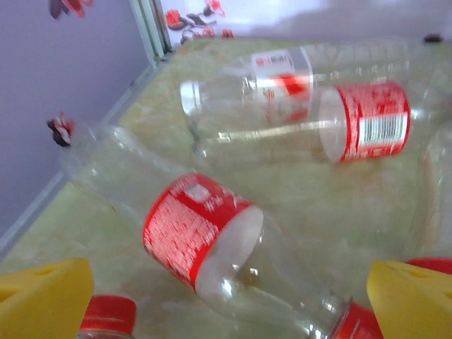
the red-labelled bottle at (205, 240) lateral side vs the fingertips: Left.
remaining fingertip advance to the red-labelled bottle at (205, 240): 0.04m.
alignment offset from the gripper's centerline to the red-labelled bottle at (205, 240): 0.01m left; 0.03m down.
